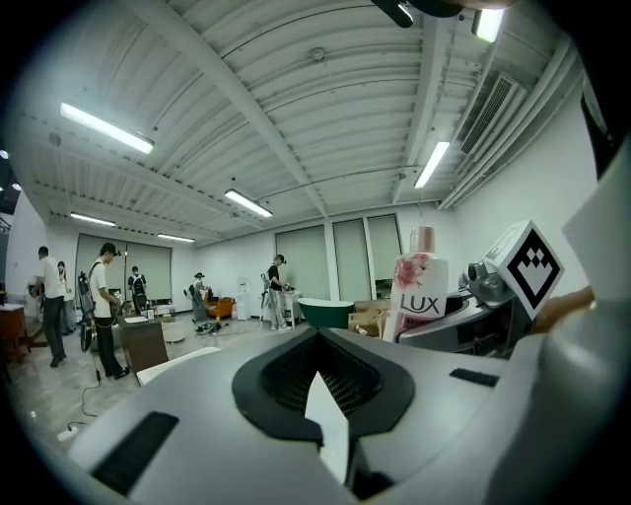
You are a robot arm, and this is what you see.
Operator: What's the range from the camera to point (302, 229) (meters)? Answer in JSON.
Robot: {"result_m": 4.19}
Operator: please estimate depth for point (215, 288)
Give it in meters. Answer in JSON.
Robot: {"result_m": 4.71}
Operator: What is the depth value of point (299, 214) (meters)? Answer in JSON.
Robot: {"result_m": 3.95}
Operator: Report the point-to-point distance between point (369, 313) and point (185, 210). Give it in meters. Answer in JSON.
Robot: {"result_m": 4.58}
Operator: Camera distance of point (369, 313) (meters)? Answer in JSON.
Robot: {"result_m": 2.44}
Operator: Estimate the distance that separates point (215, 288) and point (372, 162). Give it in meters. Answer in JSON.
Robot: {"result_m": 5.91}
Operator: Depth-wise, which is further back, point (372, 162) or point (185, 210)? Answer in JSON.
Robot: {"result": "point (185, 210)"}
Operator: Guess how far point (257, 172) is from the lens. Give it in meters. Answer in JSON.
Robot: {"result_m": 2.20}
